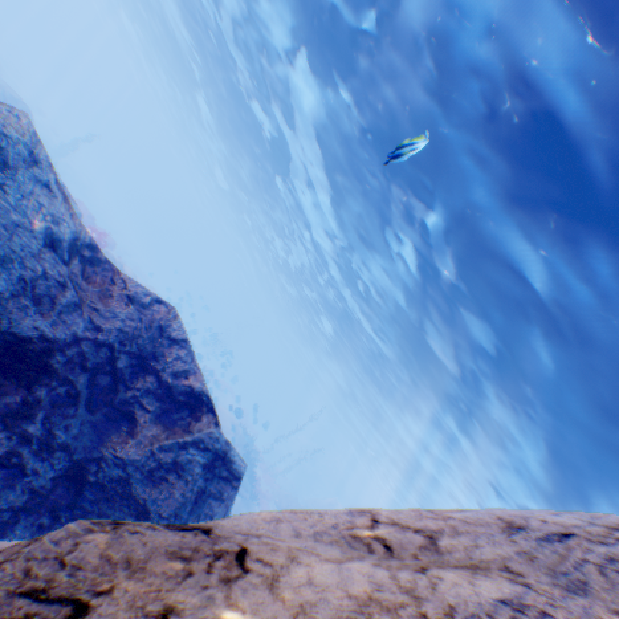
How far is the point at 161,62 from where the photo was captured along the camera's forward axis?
136 feet

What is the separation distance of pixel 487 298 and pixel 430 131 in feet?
15.5

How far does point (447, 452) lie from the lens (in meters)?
22.5

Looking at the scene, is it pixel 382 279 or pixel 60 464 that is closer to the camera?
pixel 60 464

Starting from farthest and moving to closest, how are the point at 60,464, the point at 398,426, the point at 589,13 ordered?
the point at 398,426, the point at 589,13, the point at 60,464

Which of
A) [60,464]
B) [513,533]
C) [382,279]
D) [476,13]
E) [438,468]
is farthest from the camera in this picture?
[438,468]

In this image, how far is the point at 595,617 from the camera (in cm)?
131

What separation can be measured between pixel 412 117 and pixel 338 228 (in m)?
9.27

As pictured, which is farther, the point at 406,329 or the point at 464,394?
the point at 406,329

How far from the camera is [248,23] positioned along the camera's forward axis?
57.9 ft

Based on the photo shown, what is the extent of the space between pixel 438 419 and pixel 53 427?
19745 millimetres

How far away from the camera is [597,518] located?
6.07 ft

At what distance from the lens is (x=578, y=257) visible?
849 centimetres

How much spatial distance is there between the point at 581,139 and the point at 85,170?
59.5m

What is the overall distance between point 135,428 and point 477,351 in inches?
472

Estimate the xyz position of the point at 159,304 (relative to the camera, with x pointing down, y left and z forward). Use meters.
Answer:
(-0.06, 1.93, 5.48)

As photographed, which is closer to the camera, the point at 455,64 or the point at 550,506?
the point at 455,64

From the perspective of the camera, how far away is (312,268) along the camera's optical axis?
2886 cm

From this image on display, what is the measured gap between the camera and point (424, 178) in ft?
39.0

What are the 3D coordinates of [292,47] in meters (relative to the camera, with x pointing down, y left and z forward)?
(-9.01, 0.59, 15.21)

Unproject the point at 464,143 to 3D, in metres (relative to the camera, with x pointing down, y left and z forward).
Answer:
(-3.71, -3.51, 9.84)

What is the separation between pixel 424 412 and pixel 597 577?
871 inches

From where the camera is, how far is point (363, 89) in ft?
40.9
